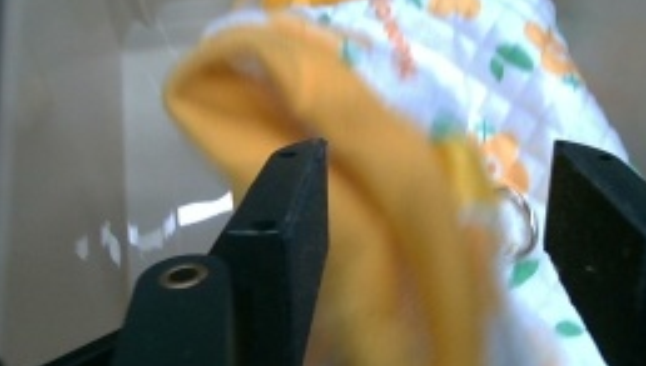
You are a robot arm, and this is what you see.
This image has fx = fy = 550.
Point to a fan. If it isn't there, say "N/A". N/A
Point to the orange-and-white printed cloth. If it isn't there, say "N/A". (446,104)
